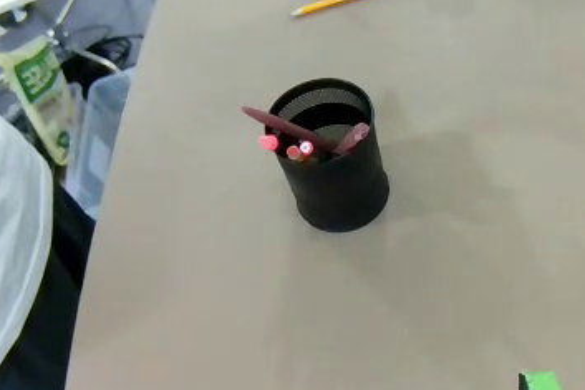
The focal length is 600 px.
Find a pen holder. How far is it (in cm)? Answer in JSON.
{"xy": [340, 190], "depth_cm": 45.6}
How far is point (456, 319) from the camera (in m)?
0.451
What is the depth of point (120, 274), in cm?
52.9
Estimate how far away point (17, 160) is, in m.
0.663
